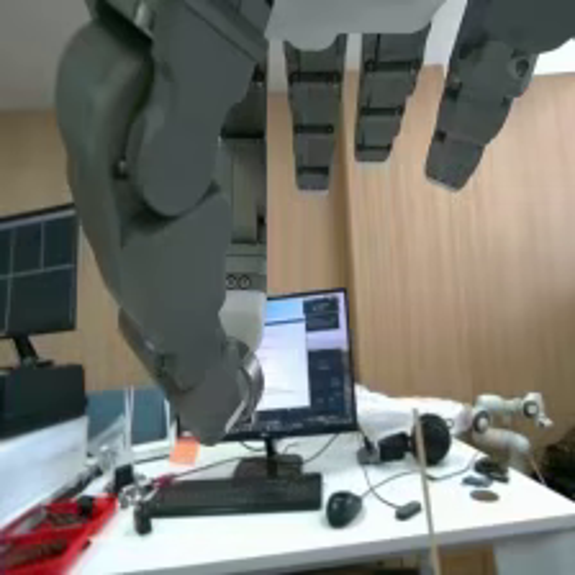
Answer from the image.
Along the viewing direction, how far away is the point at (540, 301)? 271.5 centimeters.
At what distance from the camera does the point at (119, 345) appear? 259.6 centimeters.
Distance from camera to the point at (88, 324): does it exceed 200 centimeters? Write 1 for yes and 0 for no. 1
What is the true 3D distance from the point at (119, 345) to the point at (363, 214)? 195.6 centimeters.
